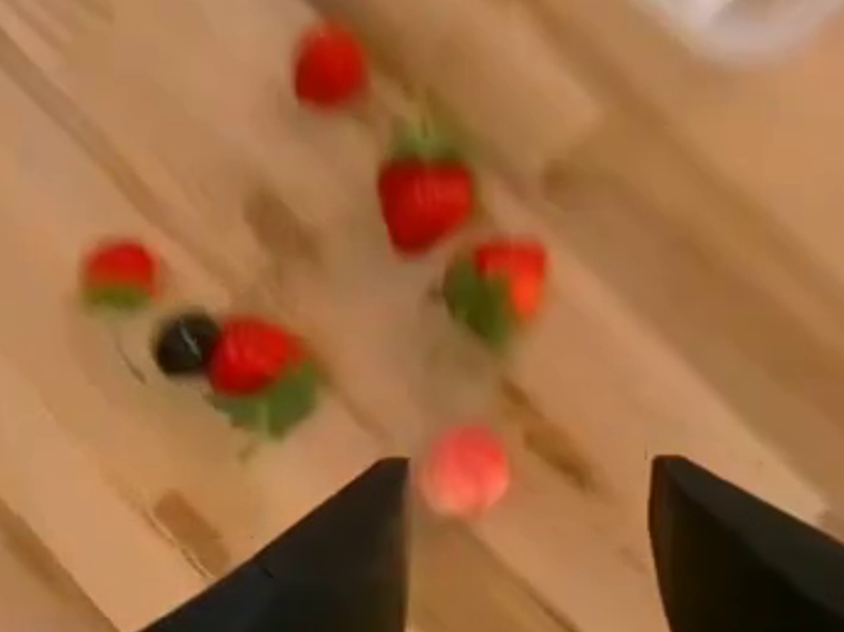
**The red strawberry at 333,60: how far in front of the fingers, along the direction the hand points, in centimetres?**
Close to 19.3 centimetres.

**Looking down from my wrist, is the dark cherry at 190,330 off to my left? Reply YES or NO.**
YES

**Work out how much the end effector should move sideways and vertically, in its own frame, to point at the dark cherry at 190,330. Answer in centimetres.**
It's 10.6 centimetres left and 3.4 centimetres down in the gripper's frame.

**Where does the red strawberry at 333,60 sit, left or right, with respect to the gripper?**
Looks like left.

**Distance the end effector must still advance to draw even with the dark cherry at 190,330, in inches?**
Roughly 6.6 inches.

